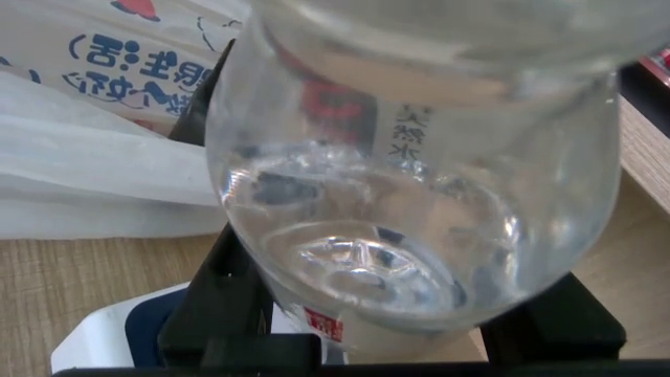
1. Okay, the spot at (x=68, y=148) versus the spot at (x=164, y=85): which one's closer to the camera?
the spot at (x=68, y=148)
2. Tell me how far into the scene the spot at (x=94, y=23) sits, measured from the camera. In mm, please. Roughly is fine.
234mm
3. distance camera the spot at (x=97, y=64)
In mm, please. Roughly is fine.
247mm
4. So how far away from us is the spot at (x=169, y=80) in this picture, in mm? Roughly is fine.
281mm
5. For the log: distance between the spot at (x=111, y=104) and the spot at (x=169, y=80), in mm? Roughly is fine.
47mm
